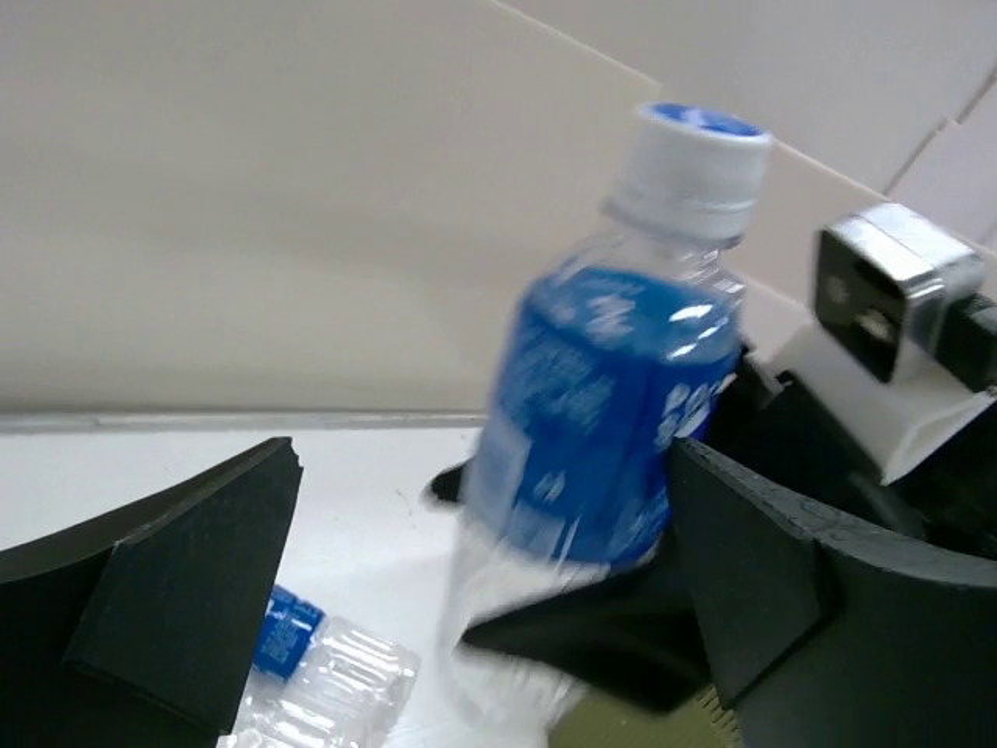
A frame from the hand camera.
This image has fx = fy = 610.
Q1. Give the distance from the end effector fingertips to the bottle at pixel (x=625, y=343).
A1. My estimate: 4 centimetres.

